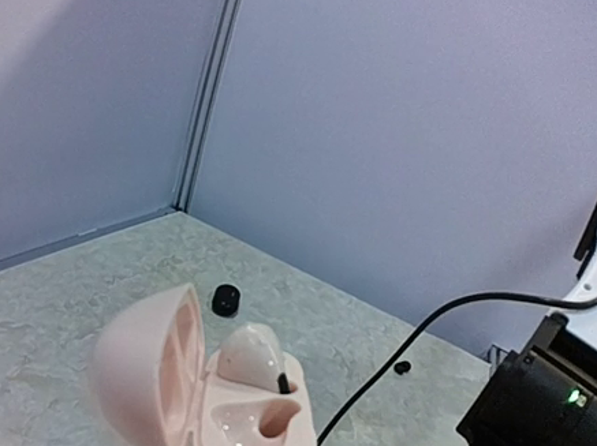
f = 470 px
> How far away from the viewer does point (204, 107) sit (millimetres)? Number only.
962
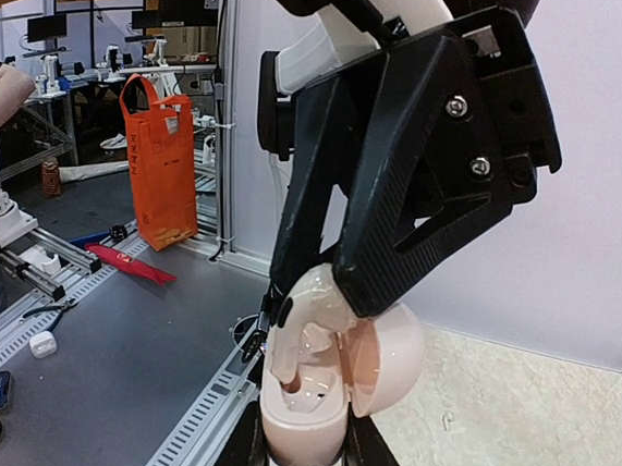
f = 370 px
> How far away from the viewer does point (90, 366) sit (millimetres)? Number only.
514
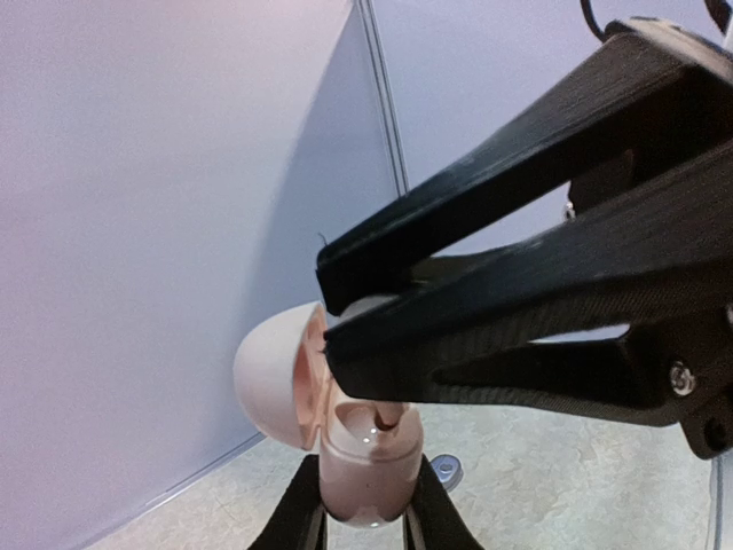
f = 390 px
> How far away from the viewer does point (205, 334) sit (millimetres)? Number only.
618
